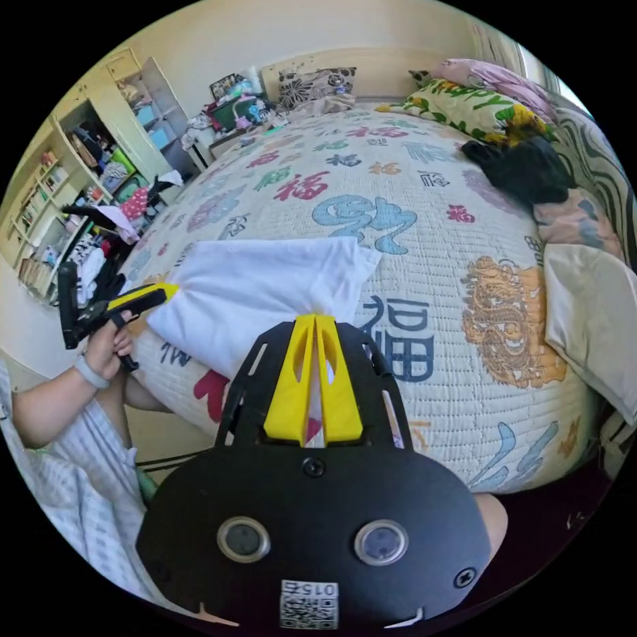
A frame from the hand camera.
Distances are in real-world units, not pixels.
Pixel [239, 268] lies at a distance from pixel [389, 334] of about 0.200 meters.
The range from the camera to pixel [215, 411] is 0.190 meters.
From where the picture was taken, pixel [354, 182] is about 0.291 meters away.
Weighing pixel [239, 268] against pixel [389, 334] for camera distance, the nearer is pixel [389, 334].
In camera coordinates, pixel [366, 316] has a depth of 0.185 meters.
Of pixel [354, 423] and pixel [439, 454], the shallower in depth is pixel [354, 423].
